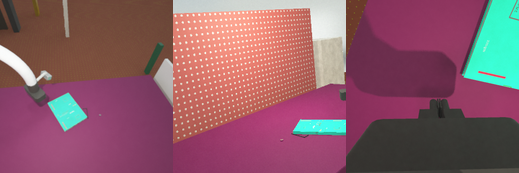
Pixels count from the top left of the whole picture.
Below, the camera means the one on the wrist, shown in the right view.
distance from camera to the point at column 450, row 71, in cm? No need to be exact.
16 centimetres
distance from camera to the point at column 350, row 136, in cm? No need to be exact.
24 centimetres
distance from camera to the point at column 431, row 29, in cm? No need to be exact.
13 centimetres
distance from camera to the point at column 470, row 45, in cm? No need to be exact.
14 centimetres
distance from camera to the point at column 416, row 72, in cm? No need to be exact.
16 centimetres
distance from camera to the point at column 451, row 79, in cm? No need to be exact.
16 centimetres
